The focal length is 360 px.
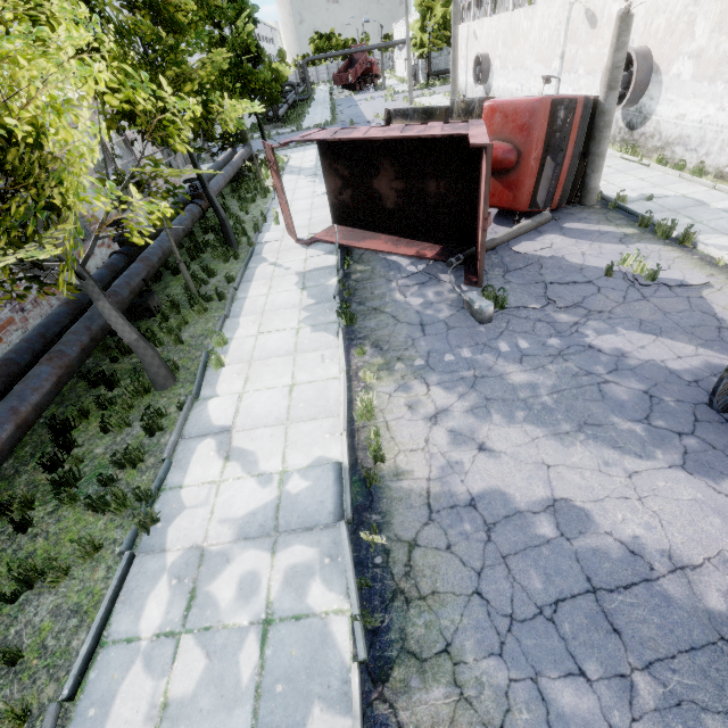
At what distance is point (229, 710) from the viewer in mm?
3656

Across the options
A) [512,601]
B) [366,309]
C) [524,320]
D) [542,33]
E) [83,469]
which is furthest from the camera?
[542,33]

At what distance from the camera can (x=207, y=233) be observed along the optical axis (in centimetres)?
1507

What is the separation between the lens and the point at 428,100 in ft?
125

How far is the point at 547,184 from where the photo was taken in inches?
433

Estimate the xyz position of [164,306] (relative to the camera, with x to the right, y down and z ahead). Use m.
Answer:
(-5.54, -1.60, 10.11)

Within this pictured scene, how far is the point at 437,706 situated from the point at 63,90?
899cm

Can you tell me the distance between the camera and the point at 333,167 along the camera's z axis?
12047 millimetres

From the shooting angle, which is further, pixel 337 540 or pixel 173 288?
pixel 173 288

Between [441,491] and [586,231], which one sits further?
[586,231]

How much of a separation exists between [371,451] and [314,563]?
1714mm

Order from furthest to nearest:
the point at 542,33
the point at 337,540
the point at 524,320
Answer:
the point at 542,33
the point at 524,320
the point at 337,540

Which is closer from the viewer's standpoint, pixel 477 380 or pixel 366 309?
pixel 477 380

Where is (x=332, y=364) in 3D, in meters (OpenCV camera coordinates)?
(-0.65, 0.01, 7.56)

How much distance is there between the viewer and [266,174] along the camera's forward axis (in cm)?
2094

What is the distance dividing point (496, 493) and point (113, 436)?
6.68m

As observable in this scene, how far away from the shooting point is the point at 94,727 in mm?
3713

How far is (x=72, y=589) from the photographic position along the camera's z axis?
15.8 feet

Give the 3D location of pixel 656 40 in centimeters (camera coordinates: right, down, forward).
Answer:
(1073, -1186, 1334)

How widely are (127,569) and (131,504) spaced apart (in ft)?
3.29

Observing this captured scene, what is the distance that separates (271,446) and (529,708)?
4.53m

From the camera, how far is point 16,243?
3965 millimetres

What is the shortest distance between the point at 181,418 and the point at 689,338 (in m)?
9.49
